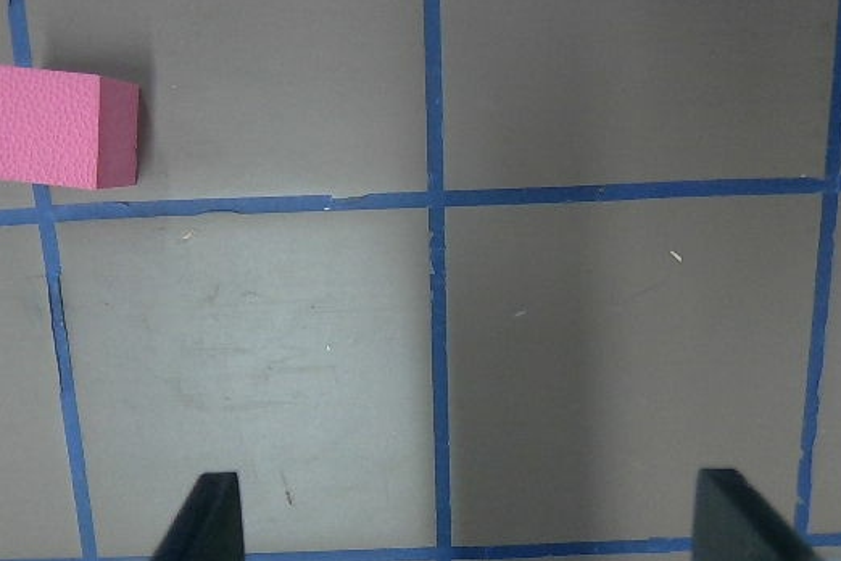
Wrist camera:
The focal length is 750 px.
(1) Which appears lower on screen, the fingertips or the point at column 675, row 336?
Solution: The fingertips
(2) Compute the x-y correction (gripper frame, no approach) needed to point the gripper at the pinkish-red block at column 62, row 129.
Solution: Left 0.200 m; up 0.077 m
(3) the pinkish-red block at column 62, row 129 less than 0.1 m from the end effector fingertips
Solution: No
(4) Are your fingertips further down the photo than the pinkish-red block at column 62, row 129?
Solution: Yes
